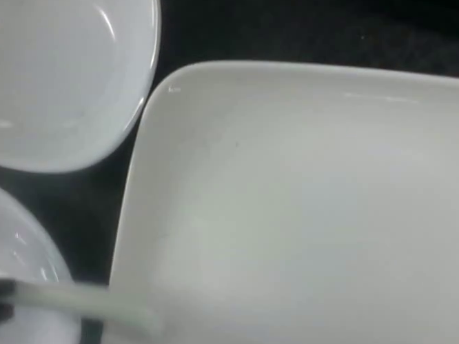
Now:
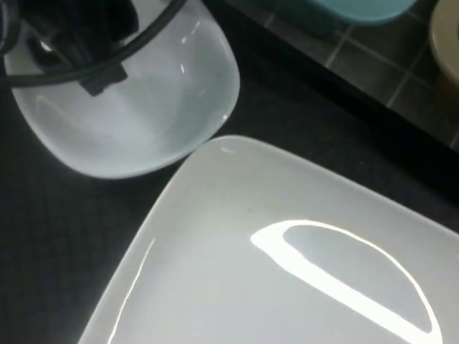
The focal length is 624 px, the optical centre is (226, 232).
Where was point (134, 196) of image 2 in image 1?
[112, 170]
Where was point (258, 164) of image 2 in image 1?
[232, 86]
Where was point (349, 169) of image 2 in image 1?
[346, 52]
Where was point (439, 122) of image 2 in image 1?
out of view
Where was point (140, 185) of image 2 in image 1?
[114, 155]
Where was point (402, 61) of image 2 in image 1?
out of view
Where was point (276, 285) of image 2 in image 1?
[297, 220]
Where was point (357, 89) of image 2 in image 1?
out of view
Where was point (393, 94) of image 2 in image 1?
out of view
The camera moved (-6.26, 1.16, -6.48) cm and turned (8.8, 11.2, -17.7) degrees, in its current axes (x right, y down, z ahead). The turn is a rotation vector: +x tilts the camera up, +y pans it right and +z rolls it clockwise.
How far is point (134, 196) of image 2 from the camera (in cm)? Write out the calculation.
Match in image 1: (112, 170)
Lens distortion: small
Without the rotation = (112, 170) rotated by (-8.8, -11.2, 17.7) degrees = (-6, 212)
Parallax in x = -6 - 134 = -140 px
Pixels from centre = -6 - 226 = -232 px
Depth = (focal length * move right - pixels from centre * move ahead) / parallax = (624 * (-6.26) - (-232) * (-6.48)) / (-140) = (-3906.24 - 1503.36) / (-140) = -5409.6 / (-140) = 38.6 cm
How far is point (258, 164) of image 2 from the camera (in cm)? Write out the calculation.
Match in image 1: (232, 86)
Lens distortion: small
Without the rotation = (232, 86) rotated by (-8.8, -11.2, 17.7) degrees = (141, 172)
Parallax in x = 141 - 258 = -117 px
Pixels from centre = 141 - 226 = -85 px
Depth = (focal length * move right - pixels from centre * move ahead) / parallax = (624 * (-6.26) - (-85) * (-6.48)) / (-117) = (-3906.24 - 550.8) / (-117) = -4457.04 / (-117) = 38.1 cm
